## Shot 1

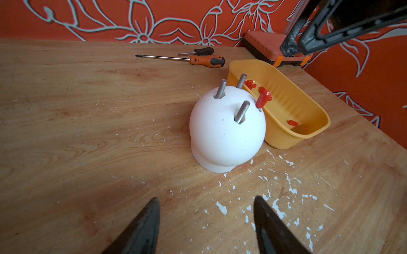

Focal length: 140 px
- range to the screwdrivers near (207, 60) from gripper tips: 40.5 centimeters.
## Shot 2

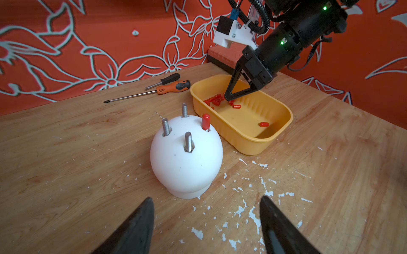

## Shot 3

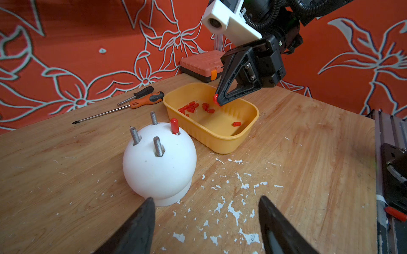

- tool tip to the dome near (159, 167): 11.4 centimeters.
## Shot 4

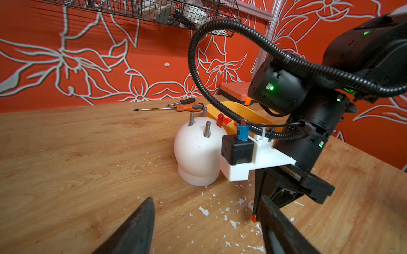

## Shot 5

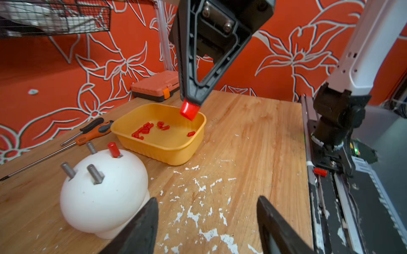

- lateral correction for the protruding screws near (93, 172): Left.
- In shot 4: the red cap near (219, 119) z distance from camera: 27.6 centimeters.
